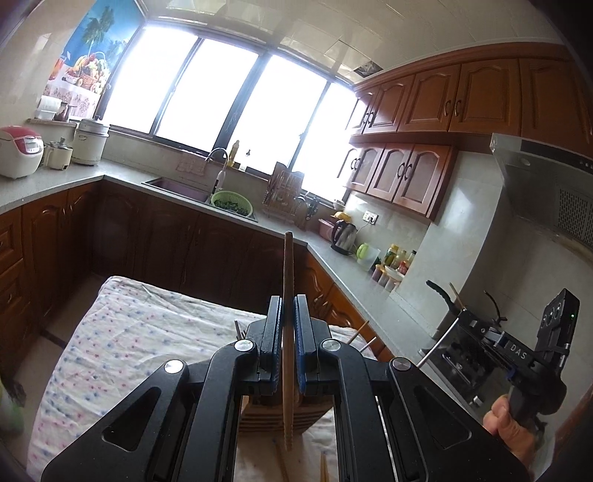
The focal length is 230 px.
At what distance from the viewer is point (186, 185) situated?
1628mm

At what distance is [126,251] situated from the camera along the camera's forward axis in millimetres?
1225

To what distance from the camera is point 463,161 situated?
0.84 meters

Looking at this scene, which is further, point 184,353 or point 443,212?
point 443,212

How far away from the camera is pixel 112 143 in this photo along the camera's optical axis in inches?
55.88

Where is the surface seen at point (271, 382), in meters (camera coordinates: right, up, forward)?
(-0.004, -0.045, 0.063)

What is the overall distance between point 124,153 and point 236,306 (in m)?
1.58

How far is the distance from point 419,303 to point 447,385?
1.653ft

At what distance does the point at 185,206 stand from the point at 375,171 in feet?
4.17

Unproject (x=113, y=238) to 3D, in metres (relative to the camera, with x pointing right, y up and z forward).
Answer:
(-1.102, 0.033, 1.172)

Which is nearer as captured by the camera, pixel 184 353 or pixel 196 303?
pixel 184 353

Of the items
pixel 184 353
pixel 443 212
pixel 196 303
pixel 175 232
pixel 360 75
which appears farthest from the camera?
pixel 360 75

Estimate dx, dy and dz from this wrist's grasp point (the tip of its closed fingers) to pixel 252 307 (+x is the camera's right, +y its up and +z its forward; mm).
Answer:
(-231, -416, 1435)

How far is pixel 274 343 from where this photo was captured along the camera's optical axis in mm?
79

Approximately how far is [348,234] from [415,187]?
2.082 feet

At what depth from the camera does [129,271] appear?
126.8 centimetres

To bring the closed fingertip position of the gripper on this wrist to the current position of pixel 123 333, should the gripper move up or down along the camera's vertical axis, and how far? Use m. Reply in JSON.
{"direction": "down", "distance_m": 0.143}

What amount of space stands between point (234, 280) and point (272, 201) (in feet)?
2.21

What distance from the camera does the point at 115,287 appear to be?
438 mm

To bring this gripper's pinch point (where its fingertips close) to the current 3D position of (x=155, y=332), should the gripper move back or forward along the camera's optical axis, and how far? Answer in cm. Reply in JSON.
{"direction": "forward", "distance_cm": 26.3}

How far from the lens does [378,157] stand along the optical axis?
4.824ft

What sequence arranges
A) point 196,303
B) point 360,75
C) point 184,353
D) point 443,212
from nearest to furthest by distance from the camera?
point 184,353 → point 196,303 → point 443,212 → point 360,75

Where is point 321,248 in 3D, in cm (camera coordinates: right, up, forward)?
(23.4, -3.2, 148.6)

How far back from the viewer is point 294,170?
2.06 m

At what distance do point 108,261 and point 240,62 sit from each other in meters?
1.98

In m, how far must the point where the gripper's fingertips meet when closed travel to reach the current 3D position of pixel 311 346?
0.06

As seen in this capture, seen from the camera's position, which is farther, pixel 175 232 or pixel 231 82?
pixel 231 82
